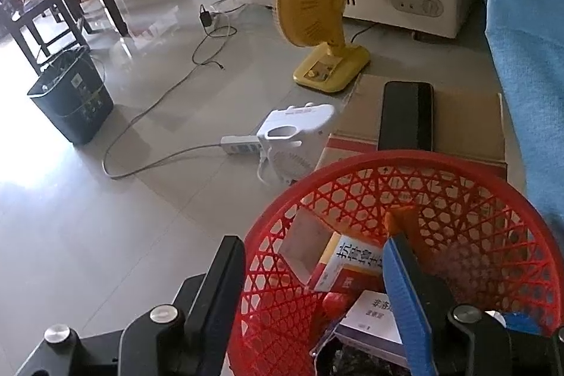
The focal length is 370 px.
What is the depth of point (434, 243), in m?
0.295
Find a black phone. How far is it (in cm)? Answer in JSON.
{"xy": [408, 101], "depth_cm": 47.4}
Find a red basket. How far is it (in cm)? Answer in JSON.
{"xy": [504, 259], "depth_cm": 24.0}
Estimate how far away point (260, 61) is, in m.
1.354
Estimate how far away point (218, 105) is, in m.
1.233
